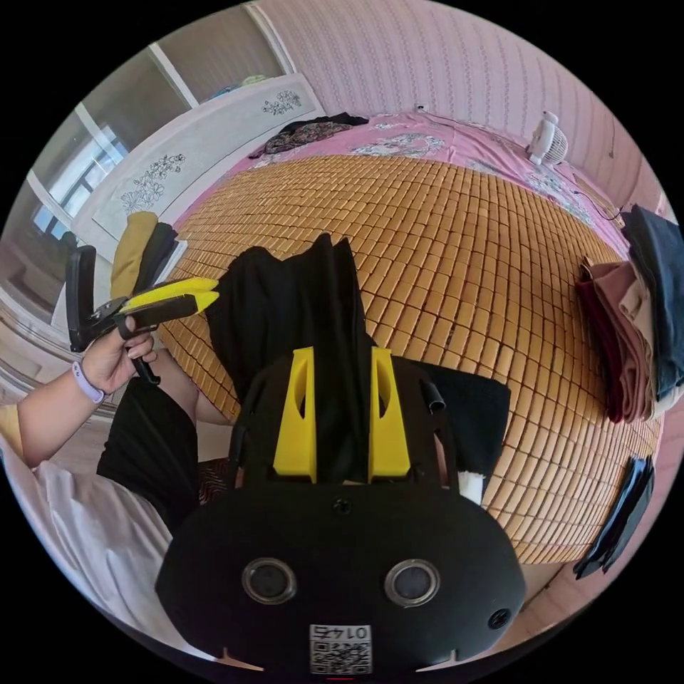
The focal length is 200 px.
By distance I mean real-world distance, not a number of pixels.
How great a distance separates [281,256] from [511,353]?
0.393 m

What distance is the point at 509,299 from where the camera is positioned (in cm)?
21.5

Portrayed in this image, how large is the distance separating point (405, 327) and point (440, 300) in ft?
0.206

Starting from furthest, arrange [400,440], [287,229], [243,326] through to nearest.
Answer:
[287,229] → [243,326] → [400,440]

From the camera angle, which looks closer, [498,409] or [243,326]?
[498,409]

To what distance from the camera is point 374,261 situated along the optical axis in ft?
0.933

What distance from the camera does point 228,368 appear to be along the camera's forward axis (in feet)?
0.831

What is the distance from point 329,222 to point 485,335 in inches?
13.11

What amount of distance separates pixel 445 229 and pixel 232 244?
1.509ft

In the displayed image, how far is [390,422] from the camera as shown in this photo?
7.3cm

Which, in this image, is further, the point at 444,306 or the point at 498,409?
the point at 444,306

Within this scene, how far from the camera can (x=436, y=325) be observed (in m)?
0.228

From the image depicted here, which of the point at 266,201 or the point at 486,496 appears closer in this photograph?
the point at 486,496

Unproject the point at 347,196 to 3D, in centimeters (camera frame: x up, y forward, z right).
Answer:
(33.4, 36.2, 0.8)

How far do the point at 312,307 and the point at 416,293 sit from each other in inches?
5.48

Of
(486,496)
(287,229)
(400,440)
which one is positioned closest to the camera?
(400,440)

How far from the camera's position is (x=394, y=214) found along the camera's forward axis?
0.317 m

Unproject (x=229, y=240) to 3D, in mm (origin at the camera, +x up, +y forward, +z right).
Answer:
(273, 410, -286)

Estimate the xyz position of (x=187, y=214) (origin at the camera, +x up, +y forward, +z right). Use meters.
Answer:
(0.661, 0.659, -0.768)

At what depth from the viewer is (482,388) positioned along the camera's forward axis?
0.175 metres

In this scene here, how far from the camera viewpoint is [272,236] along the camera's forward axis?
1.205 feet

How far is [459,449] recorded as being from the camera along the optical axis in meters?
0.162

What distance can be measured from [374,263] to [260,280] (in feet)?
0.550
